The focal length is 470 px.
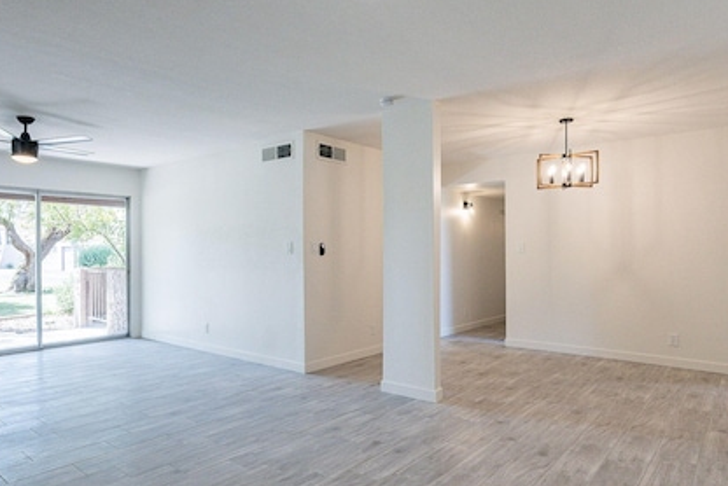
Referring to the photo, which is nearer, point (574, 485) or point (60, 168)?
point (574, 485)

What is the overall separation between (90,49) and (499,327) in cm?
764

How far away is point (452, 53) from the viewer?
3355 millimetres

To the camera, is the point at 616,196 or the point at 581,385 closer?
the point at 581,385

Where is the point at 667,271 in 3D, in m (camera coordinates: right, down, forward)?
(3.52, 0.36, 6.03)

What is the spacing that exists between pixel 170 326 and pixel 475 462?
17.7 ft

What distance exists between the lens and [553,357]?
21.0 feet

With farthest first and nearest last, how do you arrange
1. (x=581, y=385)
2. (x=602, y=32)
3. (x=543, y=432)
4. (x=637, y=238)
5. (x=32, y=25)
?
(x=637, y=238) > (x=581, y=385) > (x=543, y=432) > (x=602, y=32) > (x=32, y=25)

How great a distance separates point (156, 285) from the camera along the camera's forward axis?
7293 mm

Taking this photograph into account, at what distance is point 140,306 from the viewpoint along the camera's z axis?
7533 mm

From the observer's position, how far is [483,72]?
3739mm

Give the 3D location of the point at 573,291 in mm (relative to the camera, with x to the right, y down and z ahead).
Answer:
(2726, 660, 6646)

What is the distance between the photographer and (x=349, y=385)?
4.85 meters

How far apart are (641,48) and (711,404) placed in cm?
324

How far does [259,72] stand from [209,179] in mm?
3317

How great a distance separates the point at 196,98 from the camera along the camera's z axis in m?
4.08

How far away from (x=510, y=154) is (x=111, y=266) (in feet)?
21.1

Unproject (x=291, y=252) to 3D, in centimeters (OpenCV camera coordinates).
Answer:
(-89, 12, 553)

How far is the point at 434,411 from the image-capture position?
4.13 metres

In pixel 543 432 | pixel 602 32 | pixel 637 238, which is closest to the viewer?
pixel 602 32

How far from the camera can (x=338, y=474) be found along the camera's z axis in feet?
9.49

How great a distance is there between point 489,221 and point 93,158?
22.4 ft
